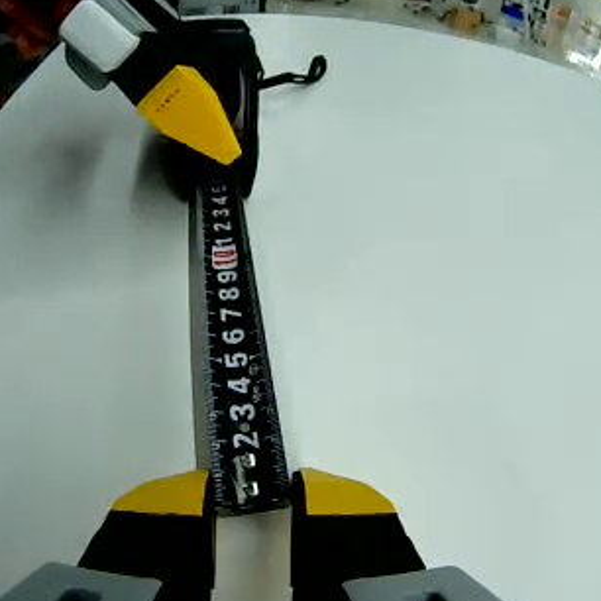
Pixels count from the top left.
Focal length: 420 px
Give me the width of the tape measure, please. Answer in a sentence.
I'd estimate 2.2 cm.

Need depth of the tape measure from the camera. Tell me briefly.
Estimated at 12.0 cm.

